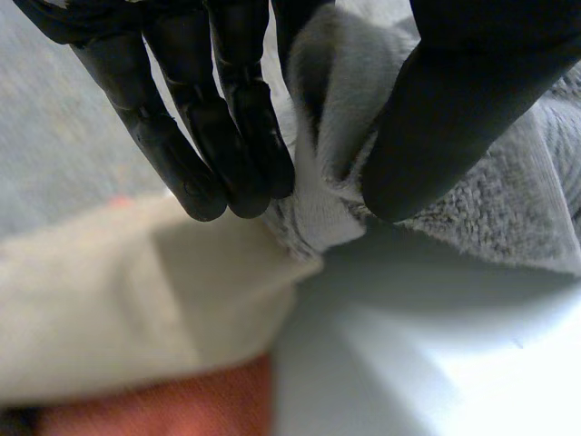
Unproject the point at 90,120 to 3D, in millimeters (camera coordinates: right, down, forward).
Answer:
(-280, -140, 493)

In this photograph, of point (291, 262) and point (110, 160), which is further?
point (110, 160)

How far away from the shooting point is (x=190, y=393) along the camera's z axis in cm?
14.8

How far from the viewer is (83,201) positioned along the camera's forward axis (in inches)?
20.60

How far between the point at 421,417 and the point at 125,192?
1.691 feet

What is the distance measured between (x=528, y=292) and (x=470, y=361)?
45mm

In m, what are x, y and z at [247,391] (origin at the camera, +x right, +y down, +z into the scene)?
(-0.020, 0.077, 0.160)

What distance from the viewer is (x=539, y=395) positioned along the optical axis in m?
0.139

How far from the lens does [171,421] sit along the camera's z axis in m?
0.138

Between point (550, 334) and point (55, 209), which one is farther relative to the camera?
point (55, 209)

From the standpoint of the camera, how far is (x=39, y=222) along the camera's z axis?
0.509 metres

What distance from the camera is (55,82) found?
464 millimetres

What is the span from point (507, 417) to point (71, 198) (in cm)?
56.5

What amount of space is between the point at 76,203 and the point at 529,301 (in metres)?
0.559

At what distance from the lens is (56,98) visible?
1.547ft

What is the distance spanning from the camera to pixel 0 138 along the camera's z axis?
467 millimetres

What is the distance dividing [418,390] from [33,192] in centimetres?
55.2

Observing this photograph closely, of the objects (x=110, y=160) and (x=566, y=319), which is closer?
(x=566, y=319)

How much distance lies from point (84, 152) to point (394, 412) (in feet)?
1.707

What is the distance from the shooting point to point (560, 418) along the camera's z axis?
133 mm

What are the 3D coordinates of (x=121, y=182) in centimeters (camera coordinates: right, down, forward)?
(-25.6, -5.9, 53.4)
